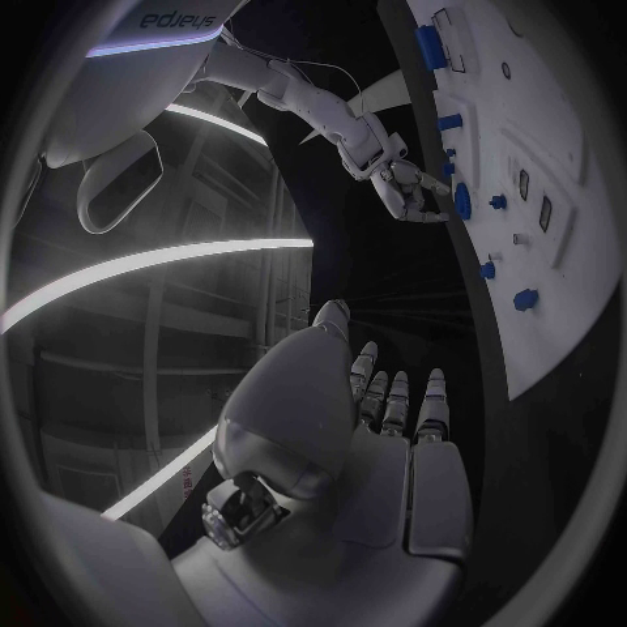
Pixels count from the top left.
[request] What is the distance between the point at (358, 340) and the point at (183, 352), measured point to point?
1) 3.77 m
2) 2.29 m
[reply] 2)
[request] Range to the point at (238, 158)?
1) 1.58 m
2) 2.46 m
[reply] 2)
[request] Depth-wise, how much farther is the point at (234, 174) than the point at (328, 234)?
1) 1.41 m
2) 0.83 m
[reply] 2)
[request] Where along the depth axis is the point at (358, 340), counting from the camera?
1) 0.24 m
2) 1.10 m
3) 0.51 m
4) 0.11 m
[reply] 2)
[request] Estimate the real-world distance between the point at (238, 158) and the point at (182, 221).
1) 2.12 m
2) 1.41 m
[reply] 2)
